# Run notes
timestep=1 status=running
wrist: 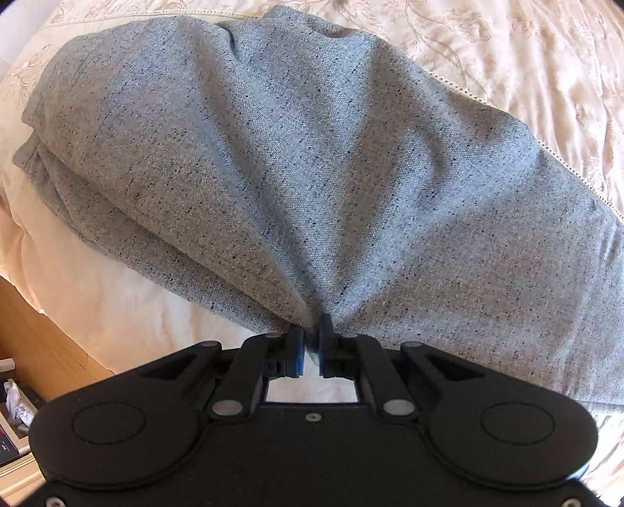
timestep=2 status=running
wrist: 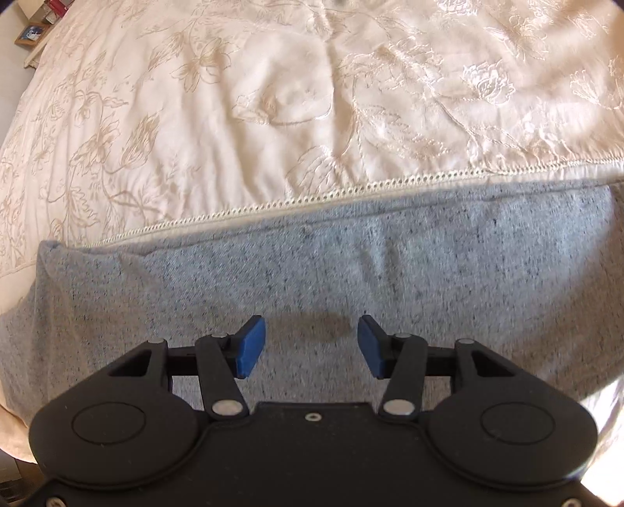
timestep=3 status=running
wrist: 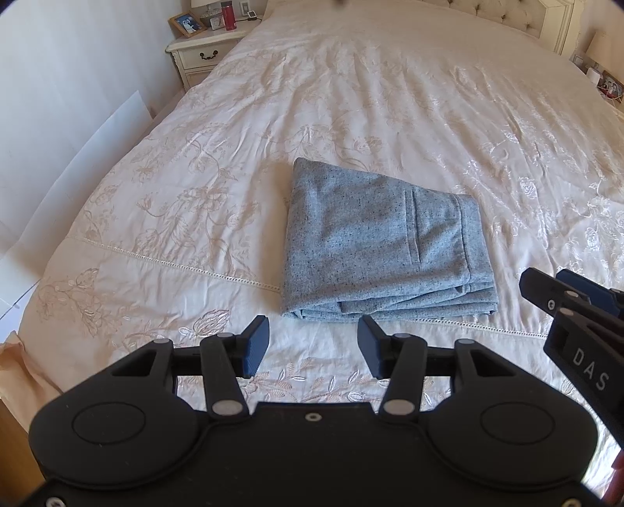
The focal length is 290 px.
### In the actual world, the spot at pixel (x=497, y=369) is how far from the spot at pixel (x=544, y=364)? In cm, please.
approx. 28.4 centimeters

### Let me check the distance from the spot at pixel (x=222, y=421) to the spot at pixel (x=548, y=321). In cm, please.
approx. 37.2 centimeters

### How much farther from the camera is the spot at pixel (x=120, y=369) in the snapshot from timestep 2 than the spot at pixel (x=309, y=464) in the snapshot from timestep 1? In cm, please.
2.7 centimeters

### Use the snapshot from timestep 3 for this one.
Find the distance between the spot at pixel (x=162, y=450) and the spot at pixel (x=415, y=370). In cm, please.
approx. 6.8 centimeters

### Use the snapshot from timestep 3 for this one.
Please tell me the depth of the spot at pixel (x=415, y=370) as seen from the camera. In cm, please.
approx. 7.6 centimeters

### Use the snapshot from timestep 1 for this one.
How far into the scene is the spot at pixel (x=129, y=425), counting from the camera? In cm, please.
approx. 4.7 centimeters

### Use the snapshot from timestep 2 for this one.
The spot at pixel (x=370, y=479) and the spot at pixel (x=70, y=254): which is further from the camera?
the spot at pixel (x=70, y=254)

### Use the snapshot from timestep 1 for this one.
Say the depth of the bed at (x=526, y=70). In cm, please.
approx. 23.7 centimeters

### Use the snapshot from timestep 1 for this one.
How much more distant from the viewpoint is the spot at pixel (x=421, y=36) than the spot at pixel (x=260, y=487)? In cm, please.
approx. 20.6 centimeters

